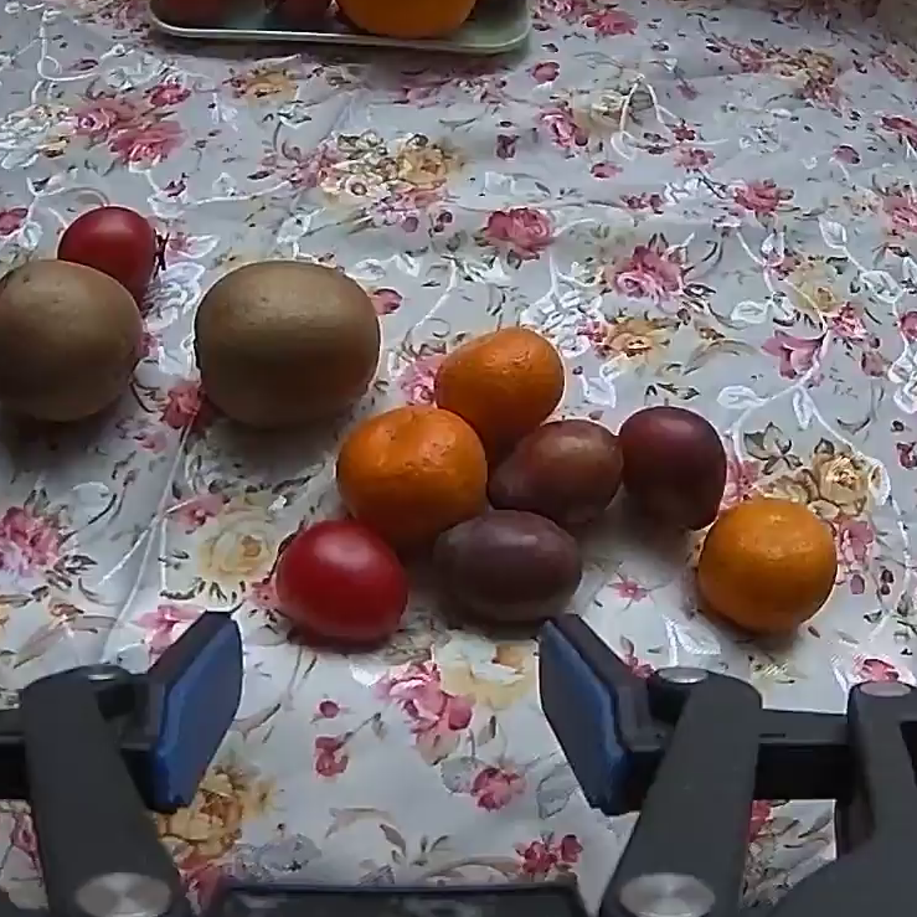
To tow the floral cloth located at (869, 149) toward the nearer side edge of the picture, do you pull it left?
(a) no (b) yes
a
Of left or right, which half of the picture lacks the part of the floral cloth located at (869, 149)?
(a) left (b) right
a
